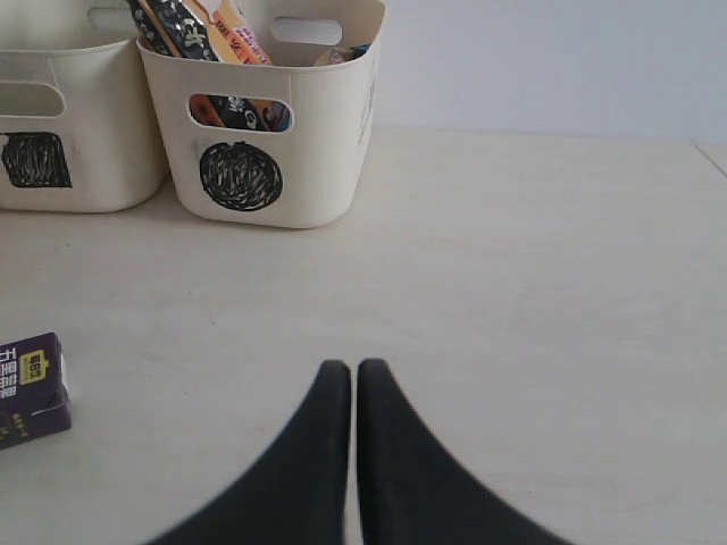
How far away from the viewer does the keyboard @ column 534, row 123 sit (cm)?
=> not visible
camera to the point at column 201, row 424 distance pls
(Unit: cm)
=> 32.0 cm
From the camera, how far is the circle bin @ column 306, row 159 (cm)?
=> 43.4 cm
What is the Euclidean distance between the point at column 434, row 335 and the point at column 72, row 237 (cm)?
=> 30.7 cm
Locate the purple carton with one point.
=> column 33, row 385
